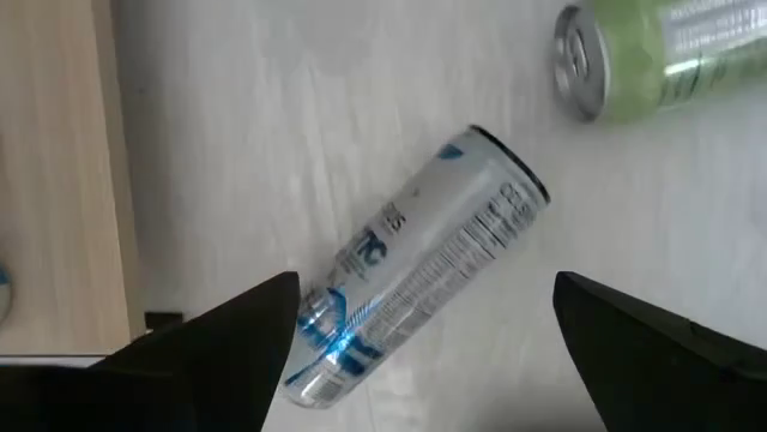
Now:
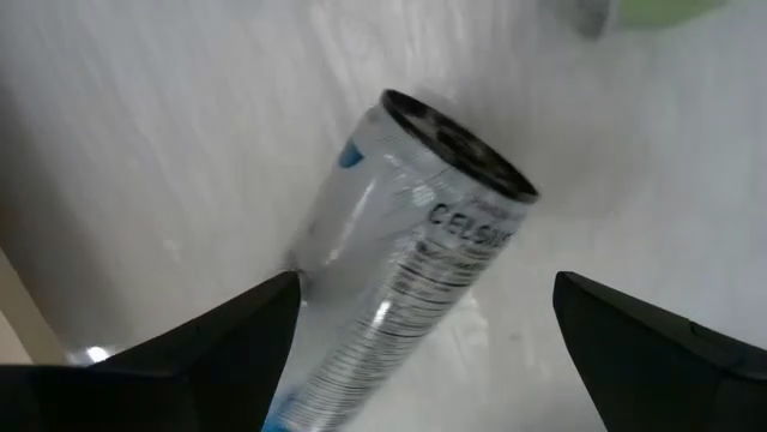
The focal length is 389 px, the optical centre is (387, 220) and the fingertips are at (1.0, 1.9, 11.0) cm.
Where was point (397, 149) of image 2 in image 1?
[486, 150]
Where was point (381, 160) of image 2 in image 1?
[475, 155]
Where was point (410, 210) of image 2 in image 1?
[489, 183]
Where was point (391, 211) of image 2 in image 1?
[477, 182]
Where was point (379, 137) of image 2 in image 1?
[473, 143]
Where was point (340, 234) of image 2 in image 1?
[436, 195]
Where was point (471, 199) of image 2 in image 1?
[523, 185]
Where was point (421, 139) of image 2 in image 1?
[500, 147]
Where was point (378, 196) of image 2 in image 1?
[469, 174]
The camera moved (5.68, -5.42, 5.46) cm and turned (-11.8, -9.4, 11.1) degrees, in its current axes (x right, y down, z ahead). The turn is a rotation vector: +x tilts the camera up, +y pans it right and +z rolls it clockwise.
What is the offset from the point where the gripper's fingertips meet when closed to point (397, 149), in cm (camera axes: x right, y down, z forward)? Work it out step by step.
Match in image 1: (486, 150)
Lens distortion: small
Corrected for the turn = (486, 150) rotated by (11.8, 9.4, -11.1) degrees = (541, 29)
Shift in x = 541 - 397 = 144 px
Pixels from centre = 541 - 387 = 154 px
Depth = (focal length × move right - pixels from centre × move ahead) / shift = (389 × 5.68 - 154 × 5.46) / 144 = (2209.52 - 840.84) / 144 = 1368.68 / 144 = 9.5 cm
Right of the camera = (x - centre x) × depth / focal length = (397 - 387) × 9.5 / 389 = 0.2 cm
Down from the camera = (y - centre y) × depth / focal length = (149 - 220) × 9.5 / 389 = -1.7 cm
Offset = (right, down, depth) - fingertips = (0.2, -1.7, 9.5) - (1.0, 1.9, 11.0) = (-0.8, -3.6, -1.5) cm
If I closed now, would that point be between the fingertips? no
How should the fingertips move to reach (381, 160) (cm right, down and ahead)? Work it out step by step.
Match in image 1: (475, 155)
Lens distortion: small
Corrected for the turn = (475, 155) rotated by (11.8, 9.4, -11.1) degrees = (529, 38)
Shift in x = 529 - 381 = 148 px
Pixels from centre = 529 - 387 = 142 px
Depth = (focal length × move right - pixels from centre × move ahead) / shift = (389 × 5.68 - 142 × 5.46) / 148 = (2209.52 - 775.32) / 148 = 1434.2 / 148 = 9.7 cm
Right of the camera = (x - centre x) × depth / focal length = (381 - 387) × 9.7 / 389 = -0.1 cm
Down from the camera = (y - centre y) × depth / focal length = (160 - 220) × 9.7 / 389 = -1.5 cm
Offset = (right, down, depth) - fingertips = (-0.1, -1.5, 9.7) - (1.0, 1.9, 11.0) = (-1.1, -3.4, -1.3) cm
If I closed now, would that point be between the fingertips? no
